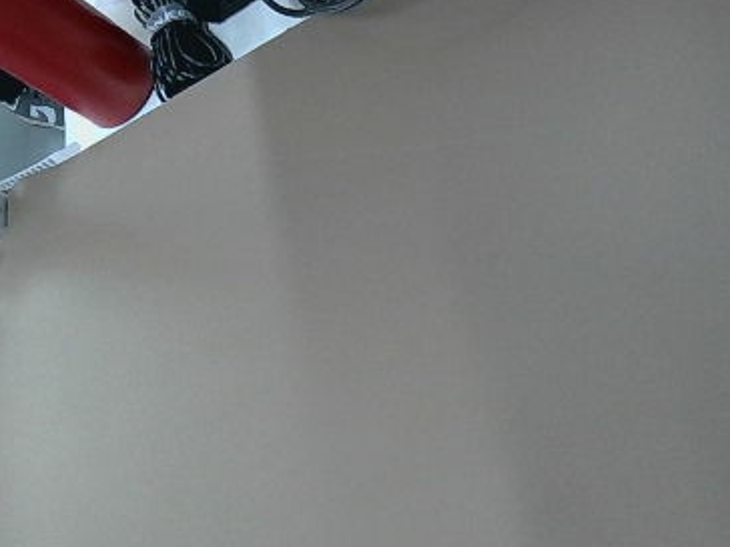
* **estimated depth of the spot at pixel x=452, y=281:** 0.358 meters.
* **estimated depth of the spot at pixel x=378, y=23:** 0.420 meters.
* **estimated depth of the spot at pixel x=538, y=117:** 0.361 meters.
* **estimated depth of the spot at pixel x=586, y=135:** 0.348 meters.
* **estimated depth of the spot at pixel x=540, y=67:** 0.368 meters.
